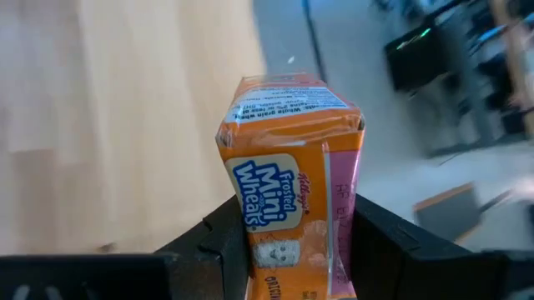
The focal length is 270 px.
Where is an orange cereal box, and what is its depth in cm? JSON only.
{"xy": [289, 137], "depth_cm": 6.8}
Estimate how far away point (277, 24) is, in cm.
184.2
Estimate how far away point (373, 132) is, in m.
2.219
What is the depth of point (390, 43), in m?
2.648
